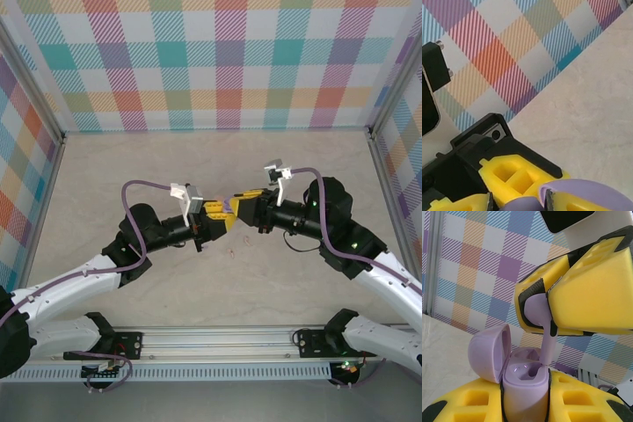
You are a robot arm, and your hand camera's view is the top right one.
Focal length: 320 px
In the comparison between the spot at pixel [432, 23] and the spot at pixel [481, 115], the closer to the camera is the spot at pixel [432, 23].
The depth gap between the spot at pixel [596, 106] and the farther spot at pixel [524, 116] is 11.3 centimetres.
The spot at pixel [594, 60] is at a depth of 76.2 centimetres.
The estimated depth of the spot at pixel [609, 198] from the camera is 10.7 centimetres.
From the lens, the spot at pixel [485, 208] is about 8.0 centimetres away.
The distance separating the spot at pixel [432, 23] and the spot at pixel [481, 115] is roughly 25.7 centimetres.
Measured in 3D, the distance from the spot at pixel [594, 60] to the spot at pixel [485, 208] is 71.6 centimetres.
